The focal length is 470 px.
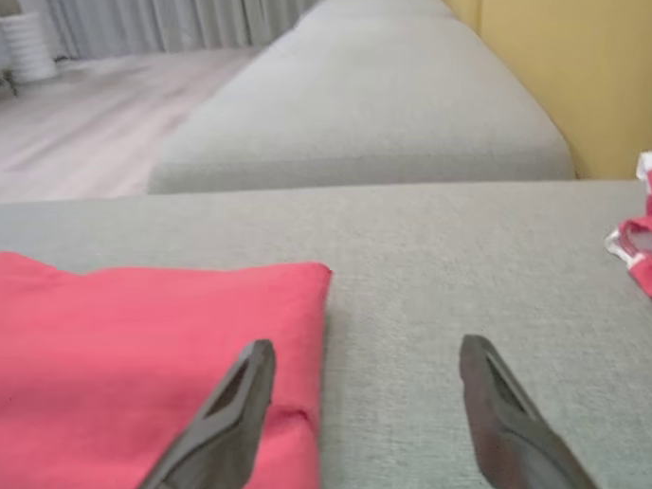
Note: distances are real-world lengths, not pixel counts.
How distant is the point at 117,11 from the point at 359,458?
404.2 centimetres

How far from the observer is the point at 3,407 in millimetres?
160

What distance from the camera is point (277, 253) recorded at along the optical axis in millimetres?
291

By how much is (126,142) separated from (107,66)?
71.81 inches

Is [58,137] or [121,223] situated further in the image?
[58,137]

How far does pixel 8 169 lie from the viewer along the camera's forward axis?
1.722 metres

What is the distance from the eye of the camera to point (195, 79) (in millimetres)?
2714

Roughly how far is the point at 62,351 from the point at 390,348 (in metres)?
0.131

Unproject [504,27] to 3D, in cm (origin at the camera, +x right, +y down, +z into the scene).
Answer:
(39.8, -48.1, 108.3)

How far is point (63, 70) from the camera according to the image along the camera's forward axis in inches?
131.64

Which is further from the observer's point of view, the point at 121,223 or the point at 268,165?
the point at 268,165

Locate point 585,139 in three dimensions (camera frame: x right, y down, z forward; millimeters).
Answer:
(338, -137, 608)

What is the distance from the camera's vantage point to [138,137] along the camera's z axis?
1884 mm

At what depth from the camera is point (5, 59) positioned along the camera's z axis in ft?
8.934

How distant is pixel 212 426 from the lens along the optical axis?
0.080m

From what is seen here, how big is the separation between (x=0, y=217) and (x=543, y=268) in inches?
16.81

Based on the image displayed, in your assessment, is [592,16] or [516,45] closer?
[592,16]

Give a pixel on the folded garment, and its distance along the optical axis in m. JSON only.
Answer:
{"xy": [39, 410], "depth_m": 0.158}
